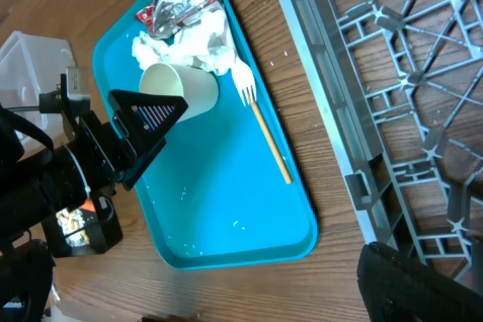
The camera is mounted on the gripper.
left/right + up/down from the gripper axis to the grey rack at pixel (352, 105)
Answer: right 12.8 centimetres, down 2.1 centimetres
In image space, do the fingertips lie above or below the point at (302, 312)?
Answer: above
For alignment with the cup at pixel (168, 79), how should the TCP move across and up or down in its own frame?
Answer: left 4.7 centimetres, down 3.0 centimetres
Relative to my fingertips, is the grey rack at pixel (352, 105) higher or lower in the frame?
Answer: higher
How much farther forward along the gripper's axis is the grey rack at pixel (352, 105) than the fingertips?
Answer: 20.0 centimetres
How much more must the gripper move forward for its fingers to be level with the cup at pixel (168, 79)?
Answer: 32.4 centimetres
